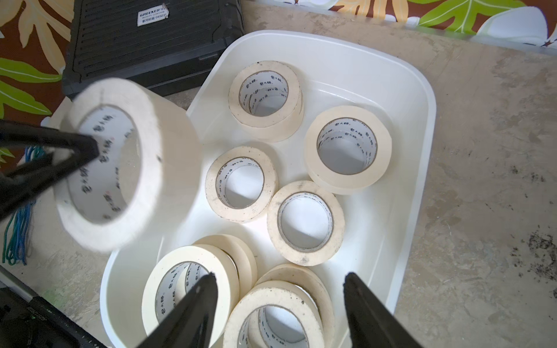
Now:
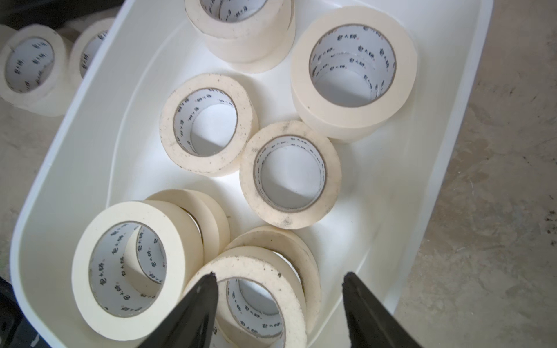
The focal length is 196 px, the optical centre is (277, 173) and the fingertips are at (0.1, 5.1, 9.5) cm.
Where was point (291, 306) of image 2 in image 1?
[312, 327]
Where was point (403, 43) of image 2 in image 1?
[381, 130]
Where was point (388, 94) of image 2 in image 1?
[373, 166]
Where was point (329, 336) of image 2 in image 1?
out of view
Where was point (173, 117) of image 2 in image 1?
[215, 178]
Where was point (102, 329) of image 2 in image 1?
out of view
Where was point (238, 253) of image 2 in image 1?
[270, 286]
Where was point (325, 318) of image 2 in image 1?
[339, 343]
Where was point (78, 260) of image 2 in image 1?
[147, 293]
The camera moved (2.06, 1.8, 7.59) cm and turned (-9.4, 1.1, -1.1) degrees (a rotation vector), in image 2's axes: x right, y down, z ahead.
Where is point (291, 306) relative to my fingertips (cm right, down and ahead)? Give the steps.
Same point in image 1: (312, 327)
Lens distortion: small, but non-square pixels can throw off triangulation
Depth ~ 16.4 cm
Right of the camera ~ 1.2 cm
Down from the camera ~ 10.4 cm
Offset = (right, down, depth) - fingertips = (1.2, 10.4, 16.4) - (0.1, 5.1, 9.5) = (1.1, 5.3, 6.9) cm
Between the fingers? no
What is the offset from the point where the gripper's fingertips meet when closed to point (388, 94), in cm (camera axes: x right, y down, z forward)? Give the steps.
Same point in image 1: (373, 166)
Lens distortion: small, but non-square pixels can throw off triangulation
Depth ~ 17.8 cm
Right of the camera ~ 10.1 cm
Down from the camera ~ -6.7 cm
Offset = (right, down, depth) - fingertips = (10.1, -6.7, 17.8) - (0.1, 5.1, 9.5) = (10.0, -11.8, 8.3) cm
Between the fingers? no
